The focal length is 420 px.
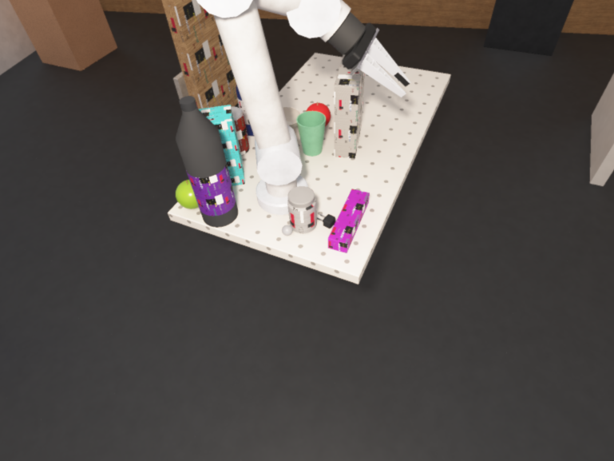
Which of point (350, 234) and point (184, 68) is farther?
point (184, 68)

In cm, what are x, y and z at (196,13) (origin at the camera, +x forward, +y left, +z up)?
(206.8, 54.9, 108.3)

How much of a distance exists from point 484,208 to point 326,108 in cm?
131.2

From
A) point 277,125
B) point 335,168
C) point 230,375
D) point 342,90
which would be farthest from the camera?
point 230,375

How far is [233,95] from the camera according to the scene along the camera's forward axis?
2.57 meters

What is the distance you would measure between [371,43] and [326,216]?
37.5cm

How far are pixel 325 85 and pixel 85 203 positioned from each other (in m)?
1.64

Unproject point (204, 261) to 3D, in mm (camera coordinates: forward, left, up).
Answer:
(2010, 499, -151)

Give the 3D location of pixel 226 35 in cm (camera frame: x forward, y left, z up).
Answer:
(71.0, 13.8, 33.3)

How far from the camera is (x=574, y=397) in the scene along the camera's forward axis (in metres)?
1.51

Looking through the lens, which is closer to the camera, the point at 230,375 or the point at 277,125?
the point at 277,125

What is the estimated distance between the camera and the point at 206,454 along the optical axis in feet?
4.73

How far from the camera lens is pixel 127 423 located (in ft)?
4.99

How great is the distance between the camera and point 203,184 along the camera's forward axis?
0.89 metres

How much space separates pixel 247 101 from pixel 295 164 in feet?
0.57

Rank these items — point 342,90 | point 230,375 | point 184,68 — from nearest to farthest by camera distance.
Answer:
1. point 342,90
2. point 230,375
3. point 184,68

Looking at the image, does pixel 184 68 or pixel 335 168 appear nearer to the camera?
pixel 335 168

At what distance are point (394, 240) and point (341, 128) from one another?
107.6 centimetres

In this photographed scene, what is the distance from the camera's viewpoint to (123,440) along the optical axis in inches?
58.40

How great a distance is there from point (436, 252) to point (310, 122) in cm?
110.9

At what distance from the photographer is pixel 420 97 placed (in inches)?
51.94

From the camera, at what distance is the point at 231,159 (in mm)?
1021

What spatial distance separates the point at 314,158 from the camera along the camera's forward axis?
1.14 m
